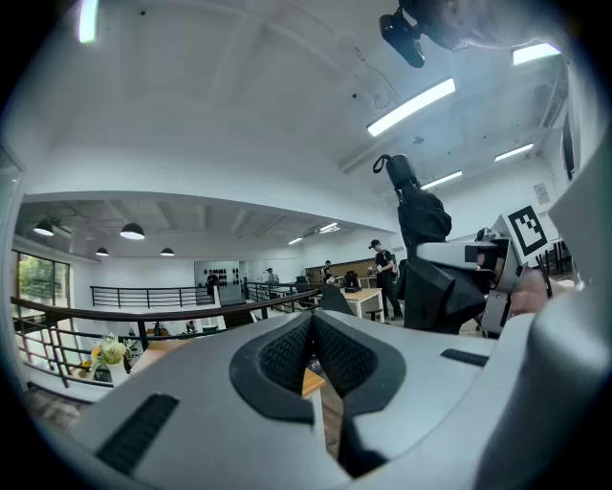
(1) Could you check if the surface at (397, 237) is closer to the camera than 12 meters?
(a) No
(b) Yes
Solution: (b)
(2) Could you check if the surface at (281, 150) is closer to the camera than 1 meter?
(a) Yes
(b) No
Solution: (b)
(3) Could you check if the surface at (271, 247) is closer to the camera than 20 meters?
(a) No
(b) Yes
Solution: (b)
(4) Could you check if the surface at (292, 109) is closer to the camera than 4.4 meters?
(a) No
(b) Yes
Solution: (b)
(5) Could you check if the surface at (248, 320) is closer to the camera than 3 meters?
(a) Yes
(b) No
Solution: (b)
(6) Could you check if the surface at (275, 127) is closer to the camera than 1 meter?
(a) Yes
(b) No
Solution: (b)
